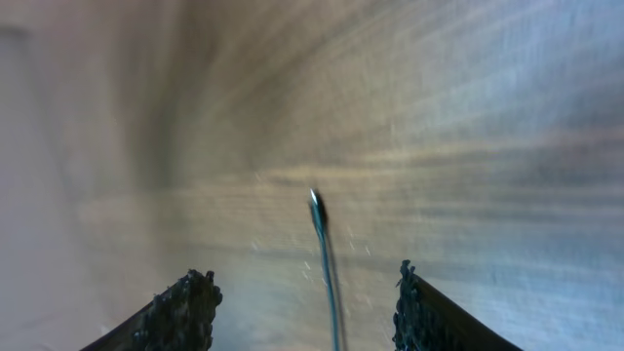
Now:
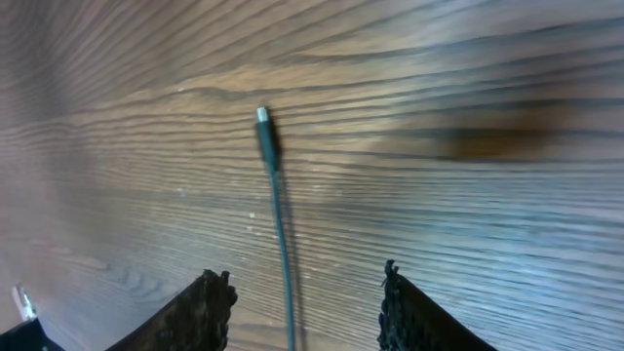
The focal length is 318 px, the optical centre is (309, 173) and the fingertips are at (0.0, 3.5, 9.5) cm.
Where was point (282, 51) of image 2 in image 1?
[326, 157]
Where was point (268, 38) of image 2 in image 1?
[317, 148]
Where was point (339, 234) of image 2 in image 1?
[370, 281]
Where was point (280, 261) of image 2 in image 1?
[328, 301]
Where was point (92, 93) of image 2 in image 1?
[194, 175]
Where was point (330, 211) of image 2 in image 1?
[362, 263]
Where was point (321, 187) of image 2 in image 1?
[355, 246]
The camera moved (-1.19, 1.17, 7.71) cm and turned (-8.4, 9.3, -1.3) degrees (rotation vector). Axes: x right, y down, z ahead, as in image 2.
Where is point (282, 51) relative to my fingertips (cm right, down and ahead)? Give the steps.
Same point in image 1: (326, 157)
Lens distortion: small
Without the rotation = (326, 157) rotated by (8.4, -9.3, 1.3) degrees = (275, 109)
Shift in y = 109 - 51 = 58 px
Pixels from centre = 109 - 173 = -64 px
Depth = (focal length * move down - pixels from centre * move ahead) / shift = (318 * 1.17 - (-64) * 7.71) / 58 = (372.06 - (-493.44)) / 58 = 865.5 / 58 = 14.9 cm
Right of the camera = (x - centre x) * depth / focal length = (282 - 309) * 14.9 / 318 = -1.3 cm
Down from the camera = (y - centre y) * depth / focal length = (51 - 173) * 14.9 / 318 = -5.7 cm
From the fingertips = (right, down, depth) - fingertips = (-1.3, -5.7, 14.9) - (0.0, 3.5, 9.5) = (-1.3, -9.2, 5.4) cm
Between the fingers? no
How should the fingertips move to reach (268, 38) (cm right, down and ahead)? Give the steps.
Same point in image 1: (317, 148)
Lens distortion: small
Without the rotation = (317, 148) rotated by (8.4, -9.3, 1.3) degrees = (266, 99)
Shift in y = 99 - 38 = 61 px
Pixels from centre = 99 - 173 = -74 px
Depth = (focal length * move down - pixels from centre * move ahead) / shift = (318 * 1.17 - (-74) * 7.71) / 61 = (372.06 - (-570.54)) / 61 = 942.6 / 61 = 15.5 cm
Right of the camera = (x - centre x) * depth / focal length = (268 - 309) * 15.5 / 318 = -2.0 cm
Down from the camera = (y - centre y) * depth / focal length = (38 - 173) * 15.5 / 318 = -6.6 cm
From the fingertips = (right, down, depth) - fingertips = (-2.0, -6.6, 15.5) - (0.0, 3.5, 9.5) = (-2.0, -10.1, 6.0) cm
Between the fingers? no
